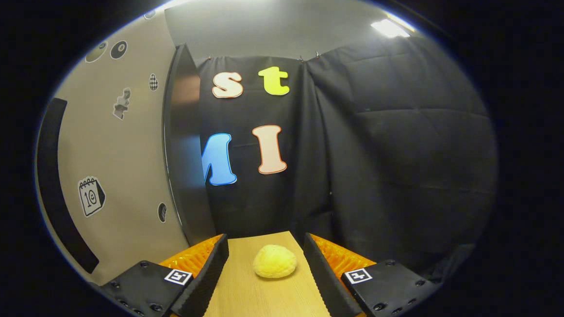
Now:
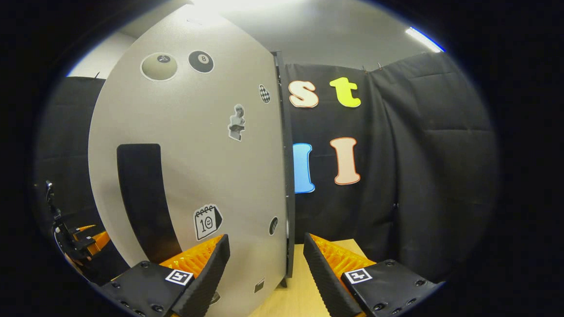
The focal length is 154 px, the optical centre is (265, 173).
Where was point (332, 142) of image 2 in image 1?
[254, 131]
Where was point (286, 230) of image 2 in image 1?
[178, 218]
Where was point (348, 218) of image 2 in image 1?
[280, 209]
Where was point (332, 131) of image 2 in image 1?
[254, 120]
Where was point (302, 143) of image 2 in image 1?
[221, 133]
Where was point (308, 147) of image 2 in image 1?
[227, 137]
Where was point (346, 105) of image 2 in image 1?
[273, 93]
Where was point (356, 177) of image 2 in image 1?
[283, 165]
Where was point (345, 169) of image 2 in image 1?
[270, 157]
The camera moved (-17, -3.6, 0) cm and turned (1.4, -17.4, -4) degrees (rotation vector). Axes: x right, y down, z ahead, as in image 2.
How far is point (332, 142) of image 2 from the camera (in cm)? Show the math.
In image 1: (254, 131)
Lens distortion: too large to triangulate
Estimated depth ~ 77.6 cm
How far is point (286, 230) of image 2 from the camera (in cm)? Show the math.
In image 1: (178, 218)
Lens distortion: too large to triangulate
Estimated depth ~ 38.4 cm
